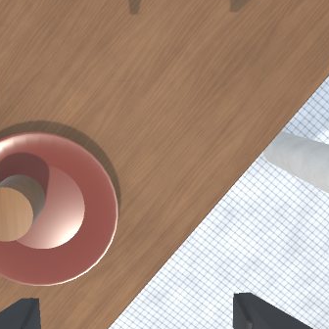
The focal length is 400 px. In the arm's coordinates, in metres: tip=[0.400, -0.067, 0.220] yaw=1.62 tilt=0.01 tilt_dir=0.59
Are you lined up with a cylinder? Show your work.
Cylinder: at (11, 207)
Where the gripper would land: (132, 170)
Offset right in the picture: about -0.111 m
Offset up in the picture: about -0.020 m
Picture right, in the arm's axes = (cos(yaw), sin(yaw)) = (cos(1.62), sin(1.62)) = (-0.049, 0.999)
Picture up, in the arm's axes = (-sin(yaw), cos(yaw)) = (-0.999, -0.049)
Move = offset right * picture right + offset up * picture up = -0.111 * (-0.049, 0.999) + (-0.020) * (-0.999, -0.049) = (0.025, -0.110) m
Target = tip + move = (0.400, -0.067) + (0.025, -0.110) = (0.425, -0.177) m
Length of the move = sqrt(0.025^2 + (-0.110)^2) = 0.113 m
Lined up (within 0.02 m)? 0.113 >= 0.02, so no
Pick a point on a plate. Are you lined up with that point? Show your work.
Plate: at (63, 218)
Where the gripper would land: (132, 170)
Offset right in the picture: about -0.075 m
Offset up in the picture: about -0.049 m
Picture right, in the arm's axes = (cos(yaw), sin(yaw)) = (cos(1.62), sin(1.62)) = (-0.049, 0.999)
Picture up, in the arm's axes = (-sin(yaw), cos(yaw)) = (-0.999, -0.049)
Move = offset right * picture right + offset up * picture up = -0.075 * (-0.049, 0.999) + (-0.049) * (-0.999, -0.049) = (0.053, -0.073) m
Target = tip + move = (0.400, -0.067) + (0.053, -0.073) = (0.453, -0.140) m
Length of the move = sqrt(0.053^2 + (-0.073)^2) = 0.090 m
Lined up (within 0.02 m)? 0.090 >= 0.02, so no
